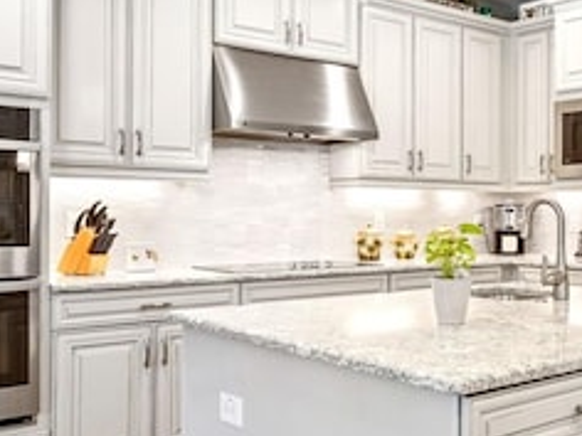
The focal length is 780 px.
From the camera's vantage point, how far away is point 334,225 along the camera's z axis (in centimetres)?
508

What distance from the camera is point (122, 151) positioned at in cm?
410

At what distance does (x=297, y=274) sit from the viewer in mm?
4143

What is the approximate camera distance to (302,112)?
444 cm

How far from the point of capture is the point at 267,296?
13.4 ft

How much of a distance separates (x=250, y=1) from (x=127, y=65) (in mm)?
782

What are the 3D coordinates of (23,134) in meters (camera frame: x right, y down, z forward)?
(-1.07, -0.36, 3.59)

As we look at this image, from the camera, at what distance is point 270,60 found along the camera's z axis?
177 inches

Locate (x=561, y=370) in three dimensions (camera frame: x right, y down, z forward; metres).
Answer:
(0.60, 0.34, 1.65)

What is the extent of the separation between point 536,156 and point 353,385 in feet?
12.6

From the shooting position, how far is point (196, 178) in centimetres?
442

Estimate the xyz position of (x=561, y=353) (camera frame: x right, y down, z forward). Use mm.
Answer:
(622, 316, 1720)

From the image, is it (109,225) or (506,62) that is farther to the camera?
(506,62)

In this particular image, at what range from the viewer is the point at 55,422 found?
145 inches

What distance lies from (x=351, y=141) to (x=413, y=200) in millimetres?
807

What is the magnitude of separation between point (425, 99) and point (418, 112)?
11cm

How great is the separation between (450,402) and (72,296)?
2.47 metres

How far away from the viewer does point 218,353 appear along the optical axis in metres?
2.39

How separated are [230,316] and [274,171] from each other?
8.27ft
